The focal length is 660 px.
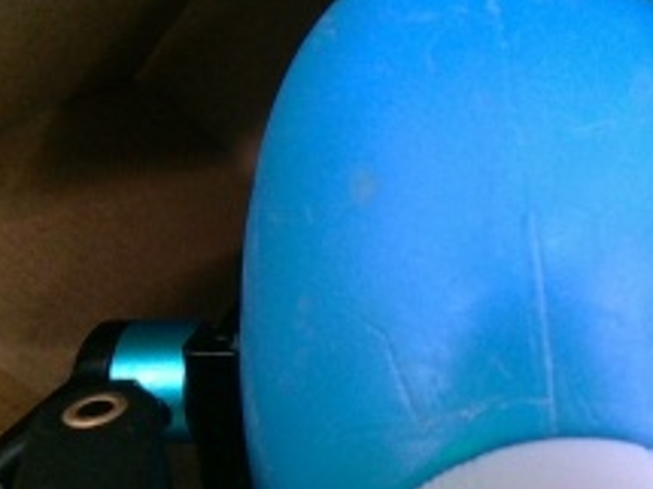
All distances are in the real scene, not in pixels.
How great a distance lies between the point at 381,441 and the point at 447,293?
0.017 metres

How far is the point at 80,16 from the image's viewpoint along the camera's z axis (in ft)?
0.413

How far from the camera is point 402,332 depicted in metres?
0.067

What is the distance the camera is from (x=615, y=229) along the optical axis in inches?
2.53

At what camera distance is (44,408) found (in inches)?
3.03

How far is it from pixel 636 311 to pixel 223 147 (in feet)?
0.532

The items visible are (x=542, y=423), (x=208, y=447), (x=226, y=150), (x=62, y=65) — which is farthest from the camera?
(x=226, y=150)

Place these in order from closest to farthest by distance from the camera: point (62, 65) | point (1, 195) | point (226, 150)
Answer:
point (1, 195) < point (62, 65) < point (226, 150)

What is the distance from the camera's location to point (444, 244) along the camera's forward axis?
0.220ft

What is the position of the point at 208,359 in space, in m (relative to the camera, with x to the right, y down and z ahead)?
(-0.014, 0.015, 0.086)

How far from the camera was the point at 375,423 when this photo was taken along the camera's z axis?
66 millimetres

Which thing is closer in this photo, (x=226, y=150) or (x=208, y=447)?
(x=208, y=447)

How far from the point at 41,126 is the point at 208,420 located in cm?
8.3

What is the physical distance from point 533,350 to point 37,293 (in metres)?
0.067

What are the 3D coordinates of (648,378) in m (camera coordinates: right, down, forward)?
(0.032, 0.013, 0.061)

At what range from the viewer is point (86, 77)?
158 mm

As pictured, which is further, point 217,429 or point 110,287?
point 110,287

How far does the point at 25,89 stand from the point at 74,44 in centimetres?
1.3

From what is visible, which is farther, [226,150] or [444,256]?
[226,150]

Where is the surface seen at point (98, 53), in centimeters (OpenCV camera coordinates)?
(-4.8, -4.1, 15.4)

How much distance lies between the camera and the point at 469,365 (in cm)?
6.4

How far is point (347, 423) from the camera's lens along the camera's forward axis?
0.068 meters

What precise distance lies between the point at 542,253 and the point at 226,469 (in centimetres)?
5.0
